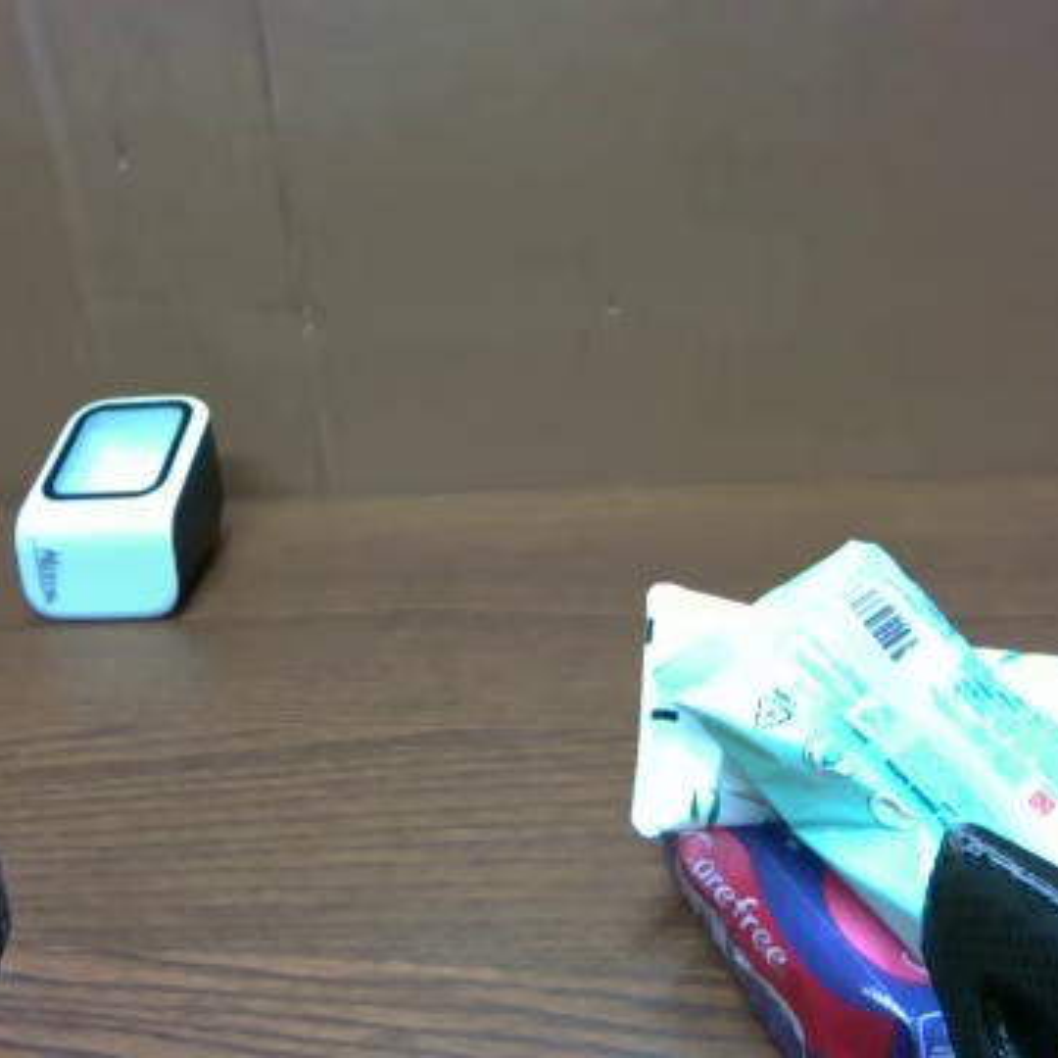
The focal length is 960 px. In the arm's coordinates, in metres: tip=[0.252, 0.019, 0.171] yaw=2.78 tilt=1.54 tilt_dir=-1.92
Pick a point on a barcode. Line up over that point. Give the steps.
Barcode: pixel (886, 624)
Going straight down, the gripper lands: below the picture
Error right in the picture ≈ 0.109 m
Error up in the picture ≈ 0.152 m
Picture right, in the arm's axes = (cos(yaw), sin(yaw)) = (cos(2.78), sin(2.78)) = (-0.935, 0.354)
Picture up, in the arm's axes = (-sin(yaw), cos(yaw)) = (-0.354, -0.935)
Move = error right · picture right + error up · picture up = 0.109 · (-0.935, 0.354) + 0.152 · (-0.354, -0.935) = (-0.156, -0.104) m
Goal = tip + move = (0.252, 0.019) + (-0.156, -0.104) = (0.096, -0.085) m
Length of the move = √((-0.156)² + (-0.104)²) = 0.187 m
Lined up to begin with (within 0.02 m)? 0.187 ≥ 0.02, so no
